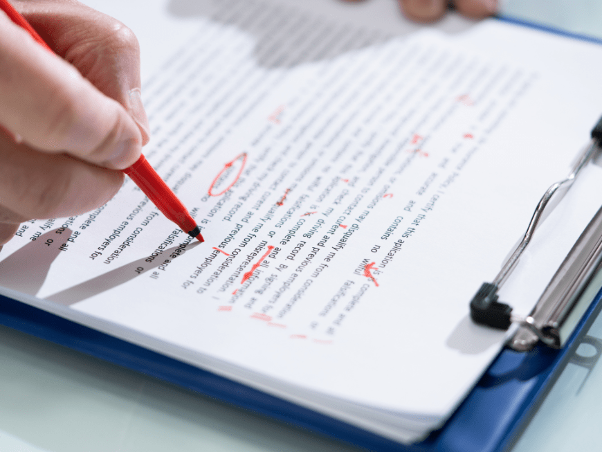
Operator: Depth check: which is nearer the camera, point (23, 48) or the pen barrel?
Robot: point (23, 48)
Operator: For this image, determine the depth of the clipboard clamp. Report lengths in centimeters. Round it. Leave out the unit.
Robot: 41
Operator: Guess how far point (499, 167) is from the lens. Report lengths in centimeters. Round it. Leave out the unit.
Robot: 46
